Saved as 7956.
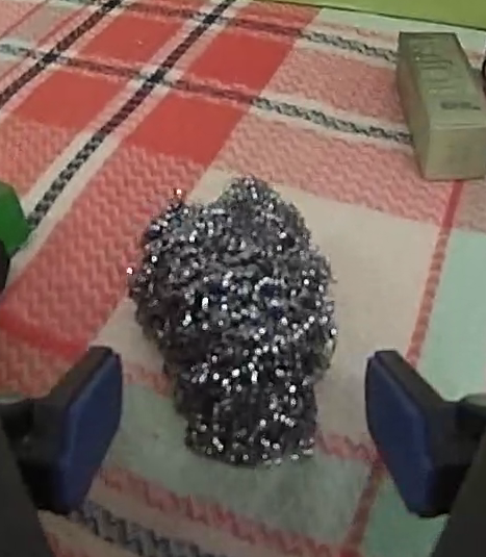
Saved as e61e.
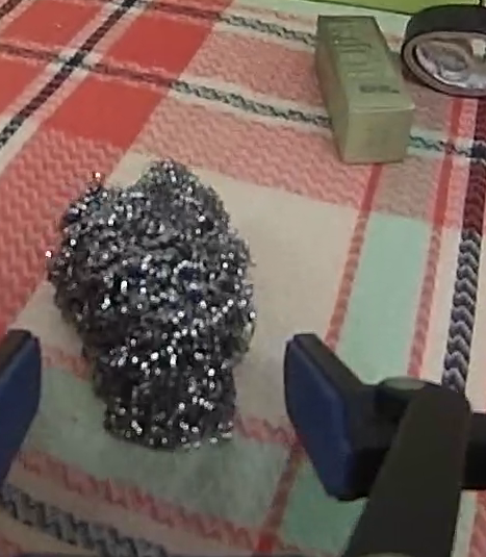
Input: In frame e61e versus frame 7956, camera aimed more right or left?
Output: right
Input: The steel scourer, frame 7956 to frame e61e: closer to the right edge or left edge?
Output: left edge
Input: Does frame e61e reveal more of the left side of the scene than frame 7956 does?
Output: no
